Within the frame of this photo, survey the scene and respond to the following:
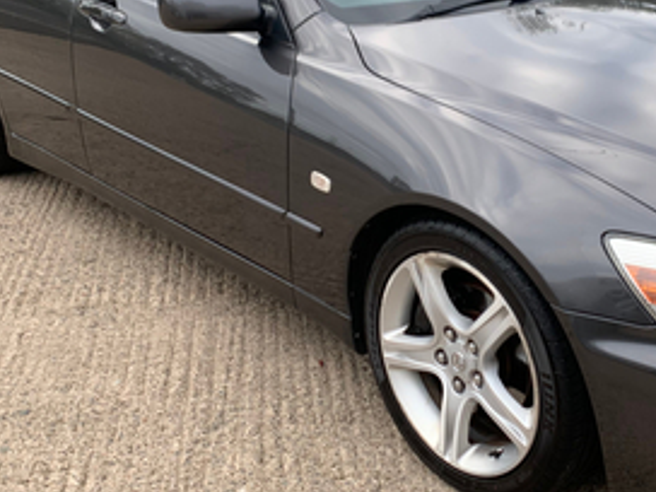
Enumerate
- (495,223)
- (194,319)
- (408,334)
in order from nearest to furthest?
1. (495,223)
2. (408,334)
3. (194,319)

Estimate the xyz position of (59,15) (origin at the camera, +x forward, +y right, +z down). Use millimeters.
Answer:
(3941, -926, -803)

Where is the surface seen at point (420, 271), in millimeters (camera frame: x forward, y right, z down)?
(2706, 227, 62)

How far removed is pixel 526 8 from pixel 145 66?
1200mm

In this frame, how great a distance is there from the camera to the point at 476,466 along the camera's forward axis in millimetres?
2726

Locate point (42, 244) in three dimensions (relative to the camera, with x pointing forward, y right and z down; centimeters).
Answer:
(434, -106, -1)

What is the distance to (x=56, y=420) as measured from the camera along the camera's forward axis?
3226mm

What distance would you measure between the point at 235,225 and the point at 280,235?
0.25 metres

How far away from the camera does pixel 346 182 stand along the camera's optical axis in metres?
2.83

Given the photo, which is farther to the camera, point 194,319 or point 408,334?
point 194,319

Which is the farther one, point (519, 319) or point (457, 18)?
point (457, 18)

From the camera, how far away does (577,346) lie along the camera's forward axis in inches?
91.8

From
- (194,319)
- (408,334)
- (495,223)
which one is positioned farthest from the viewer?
(194,319)

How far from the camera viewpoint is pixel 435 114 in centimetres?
265

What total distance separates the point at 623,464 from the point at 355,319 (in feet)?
2.97

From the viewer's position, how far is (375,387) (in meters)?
3.30

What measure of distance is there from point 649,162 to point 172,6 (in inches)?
53.4

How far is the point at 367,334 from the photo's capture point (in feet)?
9.80

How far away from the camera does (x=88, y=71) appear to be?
3.83 meters

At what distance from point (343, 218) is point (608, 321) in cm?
84

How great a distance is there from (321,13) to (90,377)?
128 centimetres

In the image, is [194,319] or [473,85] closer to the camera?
[473,85]

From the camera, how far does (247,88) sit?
3.13m
